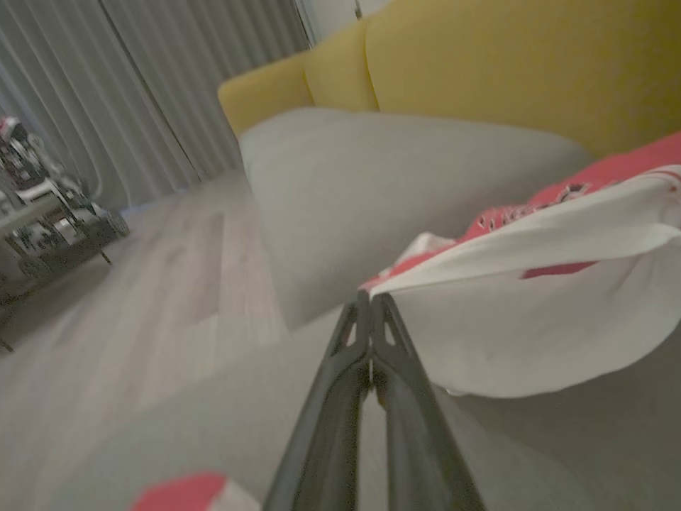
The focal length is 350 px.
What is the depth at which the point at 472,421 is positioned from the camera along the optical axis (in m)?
0.177

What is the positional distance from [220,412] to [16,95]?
12.748 ft

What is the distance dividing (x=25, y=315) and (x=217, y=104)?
2.258m

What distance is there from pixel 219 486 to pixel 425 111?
1.117 m

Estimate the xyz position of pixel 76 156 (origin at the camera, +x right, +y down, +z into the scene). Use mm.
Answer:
(-2279, -858, 3150)

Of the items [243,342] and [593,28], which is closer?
[593,28]

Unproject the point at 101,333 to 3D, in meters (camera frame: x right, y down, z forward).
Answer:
(-0.911, 0.297, 1.361)

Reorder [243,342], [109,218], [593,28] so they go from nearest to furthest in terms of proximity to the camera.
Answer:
[593,28] < [243,342] < [109,218]

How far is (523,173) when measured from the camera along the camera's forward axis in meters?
0.507

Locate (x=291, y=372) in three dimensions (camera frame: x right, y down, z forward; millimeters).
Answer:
(-38, 92, 272)

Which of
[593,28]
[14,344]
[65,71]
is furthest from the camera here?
[65,71]

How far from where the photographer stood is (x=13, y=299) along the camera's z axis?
1994 millimetres

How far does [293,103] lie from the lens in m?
2.536

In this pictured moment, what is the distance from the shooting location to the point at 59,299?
189.4cm

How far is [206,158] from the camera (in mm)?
3418

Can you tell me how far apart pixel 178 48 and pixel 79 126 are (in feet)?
3.499

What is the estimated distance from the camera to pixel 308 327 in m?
0.347

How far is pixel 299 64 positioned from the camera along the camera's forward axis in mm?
2457

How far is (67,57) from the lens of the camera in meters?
2.876

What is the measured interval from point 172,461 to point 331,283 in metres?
0.280

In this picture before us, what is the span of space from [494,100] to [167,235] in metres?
2.033

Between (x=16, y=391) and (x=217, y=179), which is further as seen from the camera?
(x=217, y=179)
